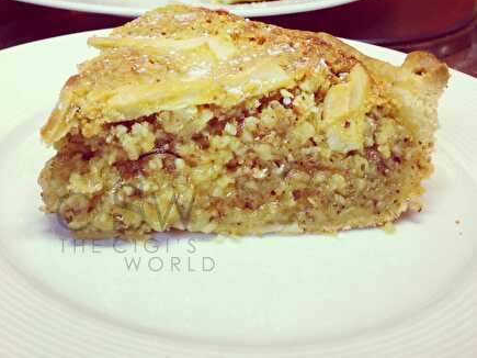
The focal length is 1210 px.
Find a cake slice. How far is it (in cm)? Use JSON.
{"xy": [237, 130], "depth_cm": 33.6}
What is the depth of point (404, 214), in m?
0.347
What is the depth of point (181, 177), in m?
0.341
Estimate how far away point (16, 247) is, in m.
0.324
